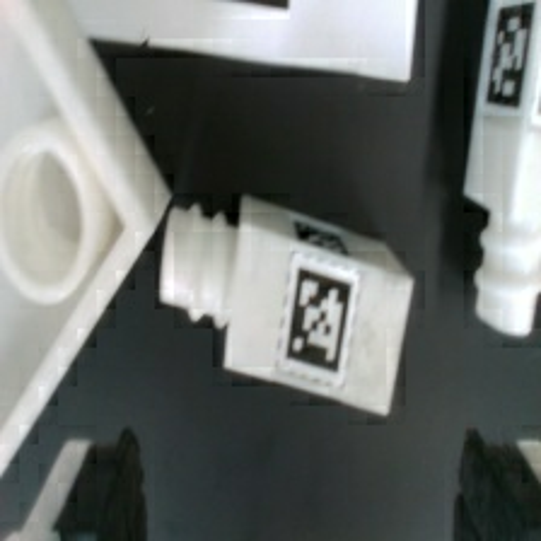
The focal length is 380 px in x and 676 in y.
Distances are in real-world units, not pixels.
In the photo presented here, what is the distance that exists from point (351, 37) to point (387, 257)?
0.052m

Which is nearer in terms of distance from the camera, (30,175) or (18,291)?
(30,175)

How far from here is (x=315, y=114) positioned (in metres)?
0.157

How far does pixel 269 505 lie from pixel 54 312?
0.108 meters

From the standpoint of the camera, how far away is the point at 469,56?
157 mm

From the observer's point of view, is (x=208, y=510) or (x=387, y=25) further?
(x=208, y=510)

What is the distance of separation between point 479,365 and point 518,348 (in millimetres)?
19

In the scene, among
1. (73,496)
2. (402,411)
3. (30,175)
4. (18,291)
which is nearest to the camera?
(73,496)

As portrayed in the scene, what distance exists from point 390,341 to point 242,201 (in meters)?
0.066

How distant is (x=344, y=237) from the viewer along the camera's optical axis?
15.7 cm

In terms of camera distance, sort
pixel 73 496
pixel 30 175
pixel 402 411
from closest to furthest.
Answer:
1. pixel 73 496
2. pixel 30 175
3. pixel 402 411

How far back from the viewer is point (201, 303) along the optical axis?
14.2 centimetres

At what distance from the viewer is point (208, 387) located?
0.173 m

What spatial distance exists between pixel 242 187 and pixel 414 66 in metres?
0.076

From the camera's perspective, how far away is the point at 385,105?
15.8 centimetres

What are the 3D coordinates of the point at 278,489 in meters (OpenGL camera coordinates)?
(0.002, -0.060, -0.184)

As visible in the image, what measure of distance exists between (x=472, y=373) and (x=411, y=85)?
0.271 feet

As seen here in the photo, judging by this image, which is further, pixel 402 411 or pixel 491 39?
pixel 402 411

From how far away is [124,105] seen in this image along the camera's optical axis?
0.151 meters

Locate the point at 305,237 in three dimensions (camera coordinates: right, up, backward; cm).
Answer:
(1.2, 0.6, -14.3)

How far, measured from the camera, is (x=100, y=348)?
0.545ft

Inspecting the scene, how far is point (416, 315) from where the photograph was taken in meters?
0.174

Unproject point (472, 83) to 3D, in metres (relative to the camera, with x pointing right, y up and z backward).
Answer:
(0.082, 0.043, -0.159)
